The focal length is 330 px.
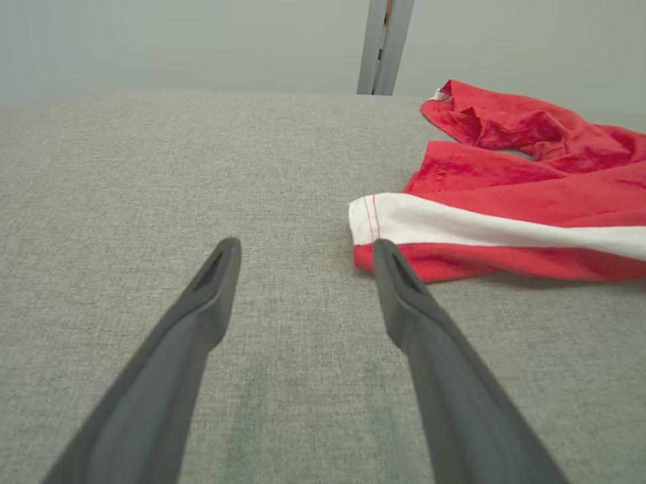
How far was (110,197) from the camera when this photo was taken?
0.670 feet

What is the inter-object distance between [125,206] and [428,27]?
62.3cm

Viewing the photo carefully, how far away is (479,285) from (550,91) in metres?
0.731

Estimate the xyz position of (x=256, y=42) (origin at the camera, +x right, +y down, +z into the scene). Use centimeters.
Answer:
(-11.7, -36.2, 56.4)

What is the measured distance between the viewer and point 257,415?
0.430 ft

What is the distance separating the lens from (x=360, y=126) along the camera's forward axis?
0.298 metres

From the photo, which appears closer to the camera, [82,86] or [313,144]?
[313,144]

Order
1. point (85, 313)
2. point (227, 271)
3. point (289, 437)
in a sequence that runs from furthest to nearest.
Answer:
point (85, 313) > point (289, 437) > point (227, 271)

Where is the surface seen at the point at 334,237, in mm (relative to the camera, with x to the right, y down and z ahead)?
(7, -3, 195)

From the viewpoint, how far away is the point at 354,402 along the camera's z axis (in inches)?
5.45

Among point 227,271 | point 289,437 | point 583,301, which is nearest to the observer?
point 227,271

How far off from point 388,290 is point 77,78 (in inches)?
28.94

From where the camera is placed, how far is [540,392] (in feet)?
0.487

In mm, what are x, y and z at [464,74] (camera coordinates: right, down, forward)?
(284, -336, 653)

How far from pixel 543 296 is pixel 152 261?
21.0cm

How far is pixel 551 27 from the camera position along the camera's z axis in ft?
1.989

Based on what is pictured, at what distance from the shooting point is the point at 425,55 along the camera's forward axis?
621 mm

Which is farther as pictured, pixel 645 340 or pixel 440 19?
pixel 440 19

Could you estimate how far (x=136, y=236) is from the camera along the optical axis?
7.20 inches

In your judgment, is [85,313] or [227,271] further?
[85,313]

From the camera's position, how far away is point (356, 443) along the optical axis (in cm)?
13.0

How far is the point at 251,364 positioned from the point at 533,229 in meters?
0.150

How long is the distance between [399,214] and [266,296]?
0.081m
